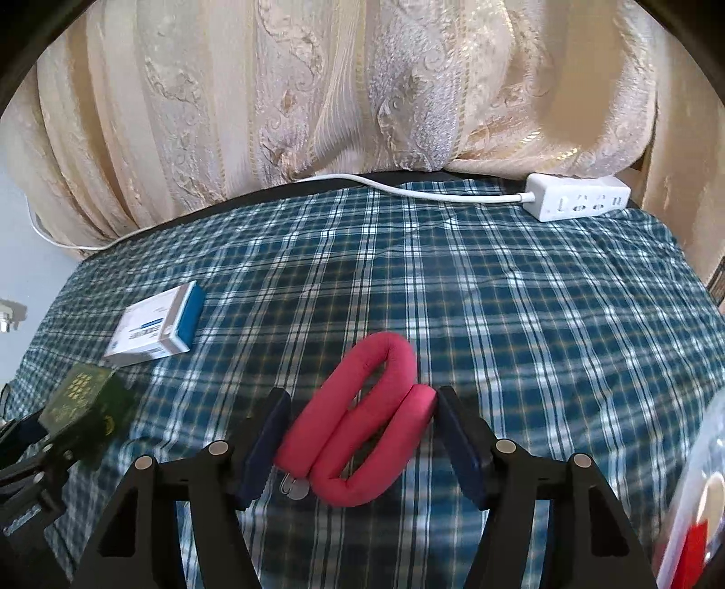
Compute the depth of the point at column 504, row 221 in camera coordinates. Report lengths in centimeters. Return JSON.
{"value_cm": 23.7}

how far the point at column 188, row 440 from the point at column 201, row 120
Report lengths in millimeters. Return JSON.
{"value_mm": 383}

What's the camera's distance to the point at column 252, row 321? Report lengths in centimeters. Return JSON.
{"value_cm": 19.4}

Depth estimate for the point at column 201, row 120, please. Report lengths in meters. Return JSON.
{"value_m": 0.259}

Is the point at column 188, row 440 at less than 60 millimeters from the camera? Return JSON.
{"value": false}

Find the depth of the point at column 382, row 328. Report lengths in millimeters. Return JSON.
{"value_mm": 174}

